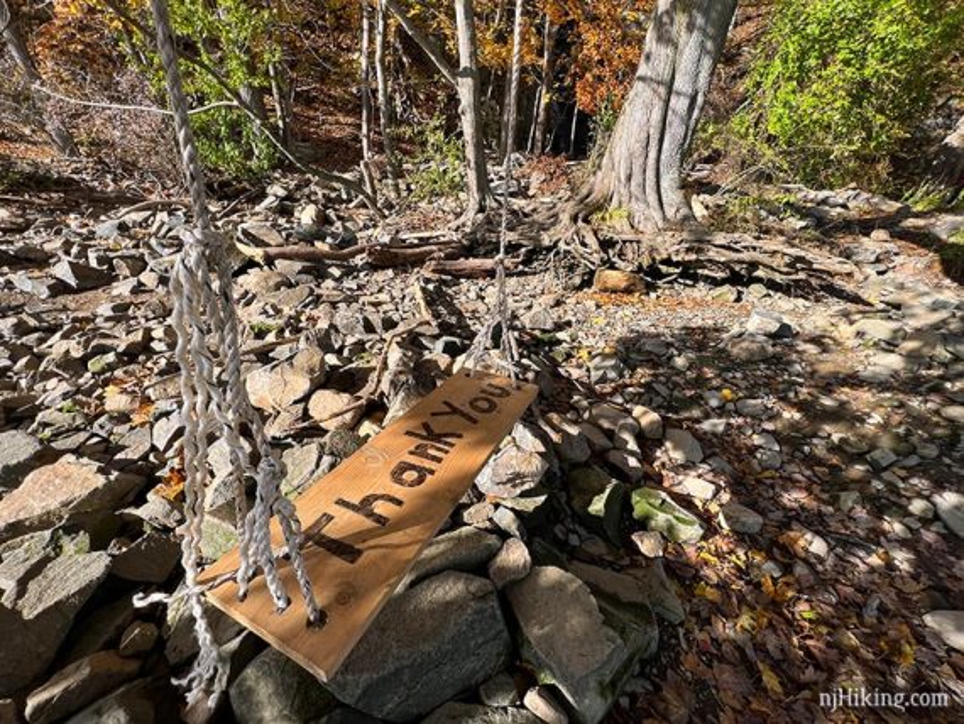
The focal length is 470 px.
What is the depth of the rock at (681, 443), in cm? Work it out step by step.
Endpoints: (664, 445), (701, 445)
Actual size ≈ 23.3 cm
Size in the image = 701 - 664 = 37 px
Distance from the camera = focal length * actual size / size in the image = 470 * 23.3 / 37 = 296.0 cm
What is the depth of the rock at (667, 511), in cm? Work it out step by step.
Endpoints: (631, 492), (697, 542)
Actual size ≈ 43.7 cm
Size in the image = sqrt((697 - 631)^2 + (542 - 492)^2) = 83 px
Distance from the camera = focal length * actual size / size in the image = 470 * 43.7 / 83 = 247.5 cm
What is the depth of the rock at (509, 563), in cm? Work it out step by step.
Endpoints: (487, 573), (529, 552)
Actual size ≈ 18.2 cm
Size in the image = sqrt((529 - 487)^2 + (573 - 552)^2) = 47 px
Distance from the camera = focal length * actual size / size in the image = 470 * 18.2 / 47 = 182.0 cm
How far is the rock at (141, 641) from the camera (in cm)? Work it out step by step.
Endpoints: (120, 639), (158, 639)
Actual size ≈ 12.3 cm
Size in the image = 158 - 120 = 38 px
Distance from the camera = focal length * actual size / size in the image = 470 * 12.3 / 38 = 152.1 cm
